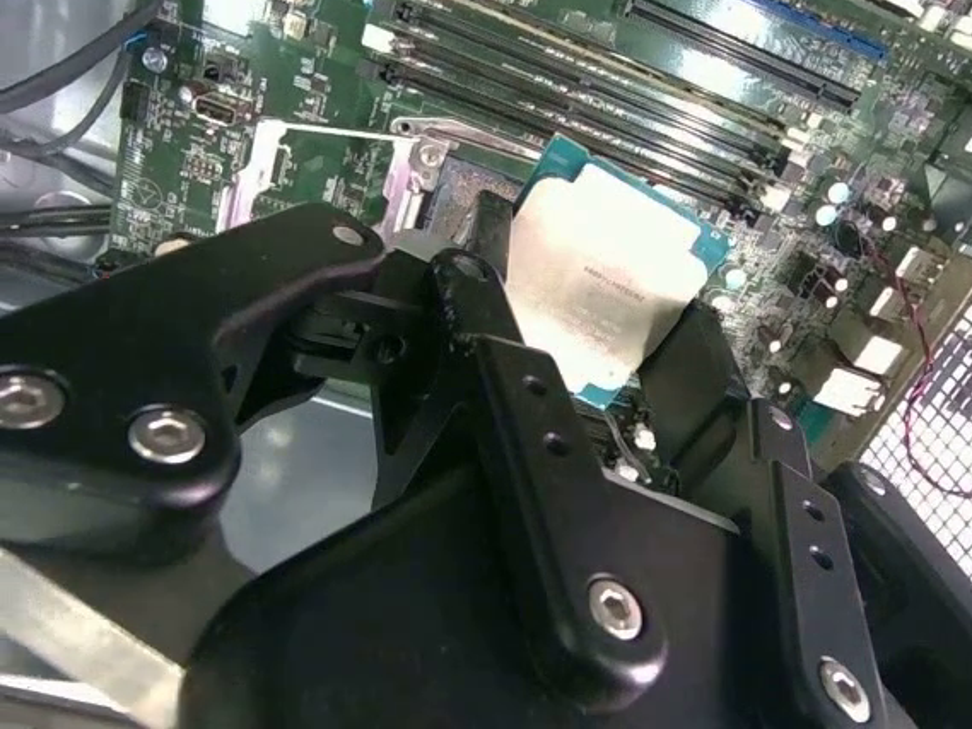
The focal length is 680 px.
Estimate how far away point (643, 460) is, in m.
0.310
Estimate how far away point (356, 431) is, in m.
0.284
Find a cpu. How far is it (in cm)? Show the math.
Pixel: (598, 289)
Edges: (512, 222), (669, 328)
Span in the image = √((669 - 512)² + (328 - 222)²) = 189 px
Actual span ≈ 4.2 cm
Distance = focal length · actual span / span in the image = 680 · 4.2 / 189 = 15.1 cm
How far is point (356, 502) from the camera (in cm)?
25.0
